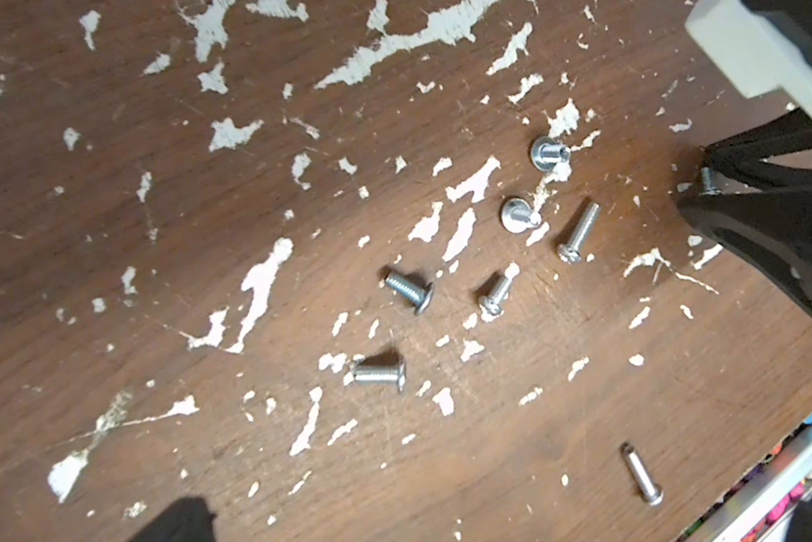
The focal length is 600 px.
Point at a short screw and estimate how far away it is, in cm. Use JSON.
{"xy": [633, 460], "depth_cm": 24.2}
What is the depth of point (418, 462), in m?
0.206
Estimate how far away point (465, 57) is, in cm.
20.6
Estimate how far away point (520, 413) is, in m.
0.222
